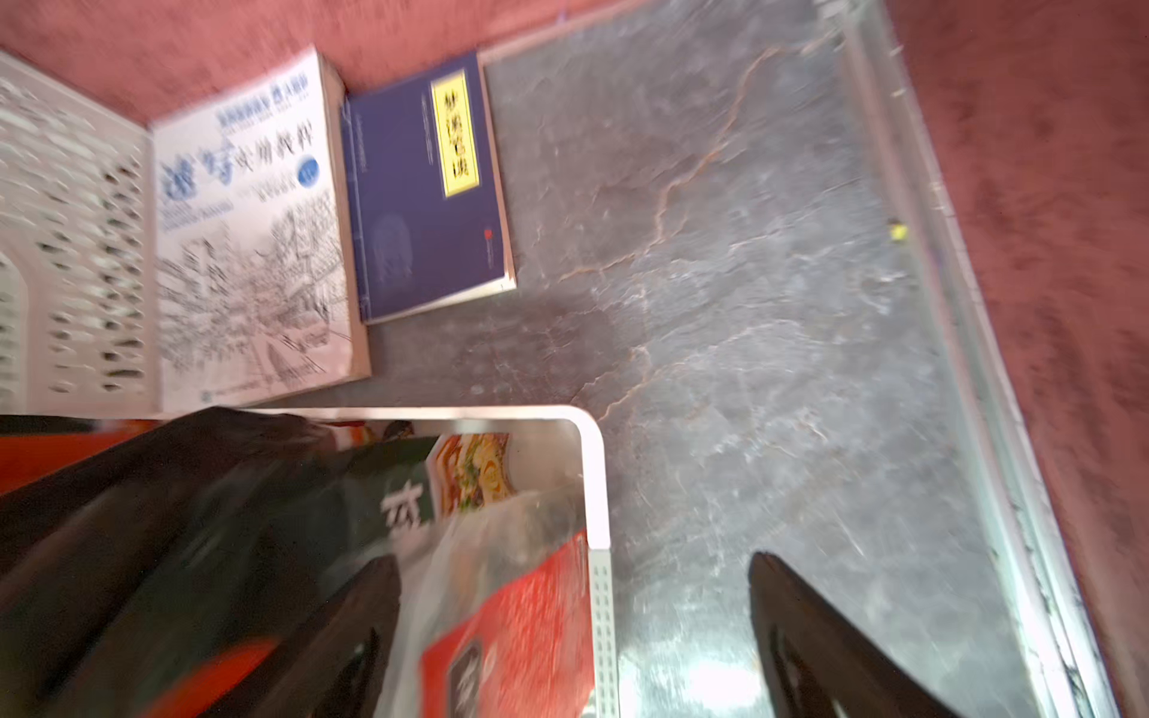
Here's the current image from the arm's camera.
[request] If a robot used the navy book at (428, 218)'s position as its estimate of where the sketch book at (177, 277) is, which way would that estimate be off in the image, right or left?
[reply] right
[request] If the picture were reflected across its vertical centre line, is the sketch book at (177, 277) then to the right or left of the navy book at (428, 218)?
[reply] right
